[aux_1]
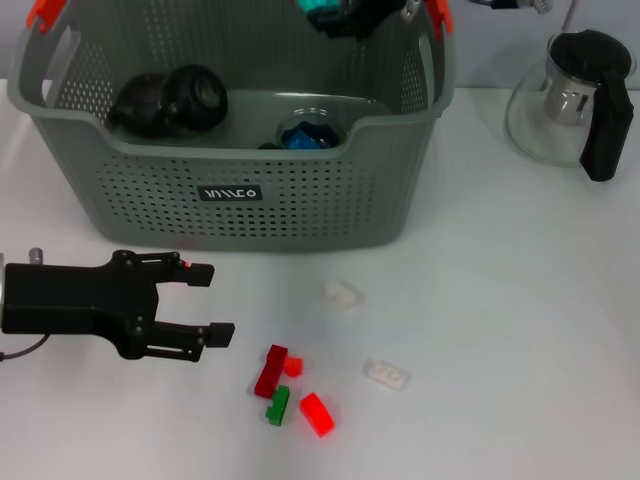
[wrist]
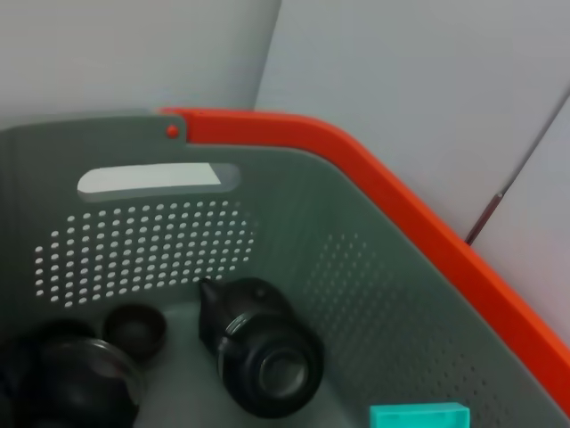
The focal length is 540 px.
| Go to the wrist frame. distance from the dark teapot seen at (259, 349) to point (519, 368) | 17 cm |
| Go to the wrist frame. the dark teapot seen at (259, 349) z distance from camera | 38 cm |
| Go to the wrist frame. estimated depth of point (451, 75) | 39 cm |
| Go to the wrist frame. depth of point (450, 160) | 39 cm |
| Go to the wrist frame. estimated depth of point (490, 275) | 31 cm |
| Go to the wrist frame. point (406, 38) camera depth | 44 cm |
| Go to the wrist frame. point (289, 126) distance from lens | 39 cm |
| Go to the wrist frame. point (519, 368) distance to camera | 30 cm |
